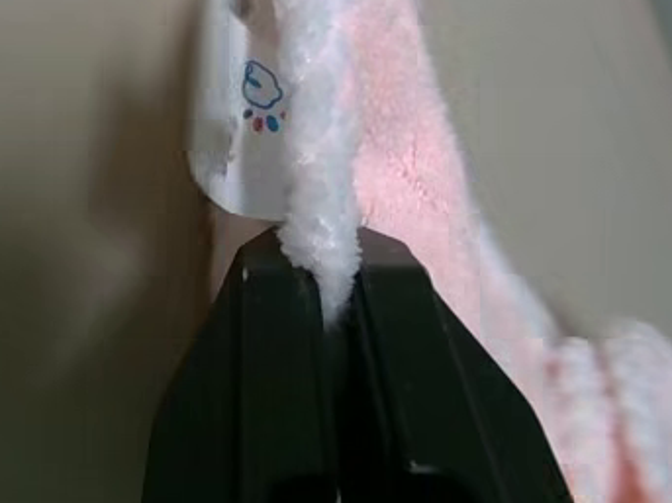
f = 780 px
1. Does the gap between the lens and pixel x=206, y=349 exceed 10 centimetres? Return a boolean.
false
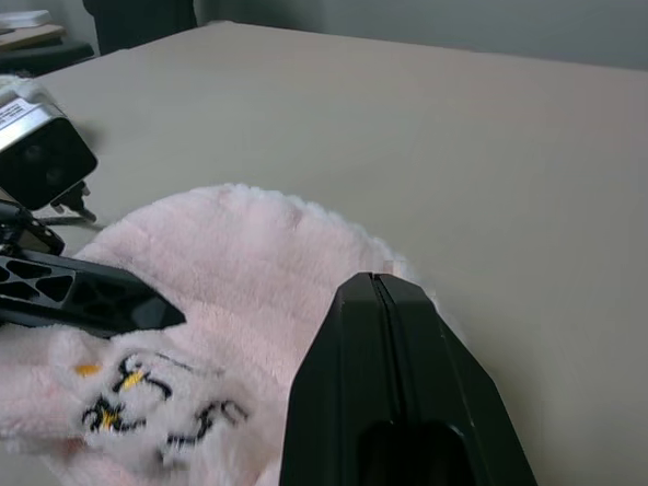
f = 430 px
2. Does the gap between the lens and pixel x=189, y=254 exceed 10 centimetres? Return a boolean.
true
